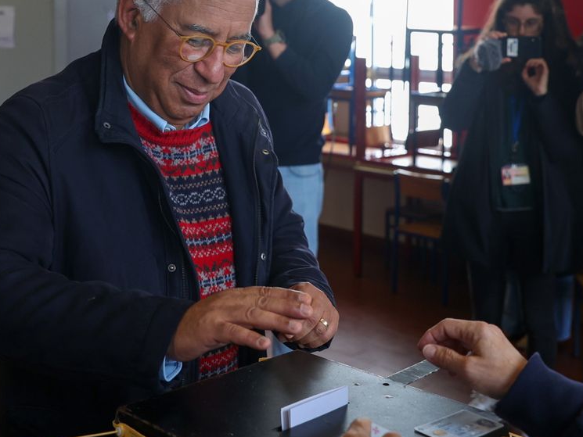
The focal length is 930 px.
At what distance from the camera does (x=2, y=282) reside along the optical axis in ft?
4.45

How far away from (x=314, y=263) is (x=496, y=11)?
6.72 ft

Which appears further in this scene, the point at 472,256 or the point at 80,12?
the point at 80,12

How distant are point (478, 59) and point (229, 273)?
79.3 inches

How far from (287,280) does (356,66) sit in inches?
163

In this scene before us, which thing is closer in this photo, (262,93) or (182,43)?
(182,43)

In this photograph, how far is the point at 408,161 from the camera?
5.62 metres

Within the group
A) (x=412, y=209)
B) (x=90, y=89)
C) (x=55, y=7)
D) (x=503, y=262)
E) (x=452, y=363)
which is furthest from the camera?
(x=412, y=209)

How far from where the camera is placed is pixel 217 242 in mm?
1629

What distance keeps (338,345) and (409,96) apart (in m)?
1.64

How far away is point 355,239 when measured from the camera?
588cm

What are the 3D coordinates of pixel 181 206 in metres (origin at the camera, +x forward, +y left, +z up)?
(1.60, 0.19, 0.02)

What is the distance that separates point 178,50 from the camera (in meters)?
1.60

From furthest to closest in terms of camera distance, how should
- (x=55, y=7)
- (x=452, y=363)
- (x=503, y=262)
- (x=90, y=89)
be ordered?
(x=55, y=7), (x=503, y=262), (x=90, y=89), (x=452, y=363)

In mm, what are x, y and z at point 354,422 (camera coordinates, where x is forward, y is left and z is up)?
(1017, -70, -224)

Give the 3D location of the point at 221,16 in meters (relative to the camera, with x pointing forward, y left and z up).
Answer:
(1.61, 0.12, 0.35)

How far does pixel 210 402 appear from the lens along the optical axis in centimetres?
117

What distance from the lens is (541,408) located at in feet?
3.75

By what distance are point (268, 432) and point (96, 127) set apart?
2.14ft

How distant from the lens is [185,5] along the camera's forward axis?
159 centimetres

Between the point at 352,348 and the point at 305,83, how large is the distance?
1561 millimetres

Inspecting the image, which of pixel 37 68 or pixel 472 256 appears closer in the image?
pixel 472 256

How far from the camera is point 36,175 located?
148cm
